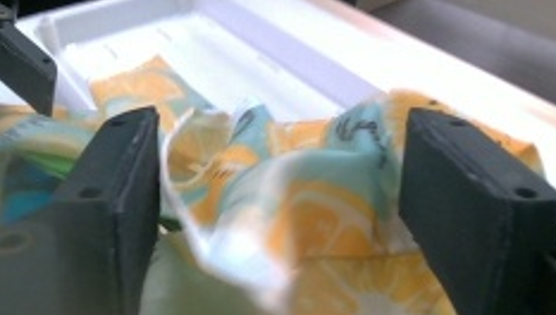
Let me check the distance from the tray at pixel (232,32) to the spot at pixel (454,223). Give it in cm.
50.1 centimetres
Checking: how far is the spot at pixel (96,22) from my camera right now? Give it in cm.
53.7 centimetres
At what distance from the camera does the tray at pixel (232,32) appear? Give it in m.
0.558 metres
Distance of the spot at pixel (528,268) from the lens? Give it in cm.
7.7 centimetres
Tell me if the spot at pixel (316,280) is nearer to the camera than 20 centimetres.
yes
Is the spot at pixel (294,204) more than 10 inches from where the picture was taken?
no
